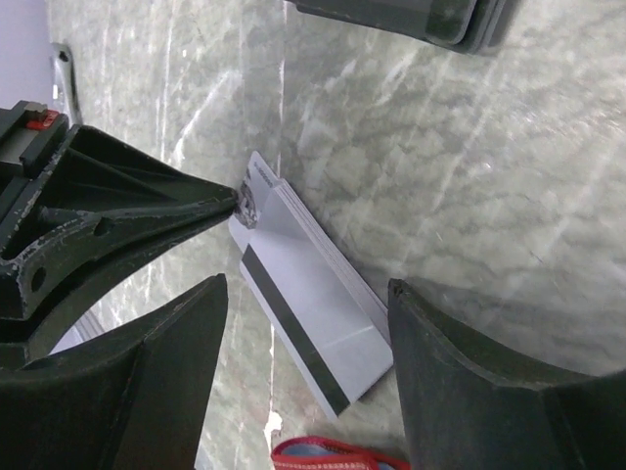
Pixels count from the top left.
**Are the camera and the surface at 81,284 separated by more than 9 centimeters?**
yes

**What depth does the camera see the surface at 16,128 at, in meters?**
Somewhere near 0.168 meters.

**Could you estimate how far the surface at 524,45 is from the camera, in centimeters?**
Depth: 10.7 centimeters.

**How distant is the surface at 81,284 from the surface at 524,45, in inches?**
Looks like 6.7 inches.

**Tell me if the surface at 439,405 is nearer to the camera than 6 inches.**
yes

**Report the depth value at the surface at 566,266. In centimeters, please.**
Roughly 10.7 centimeters.

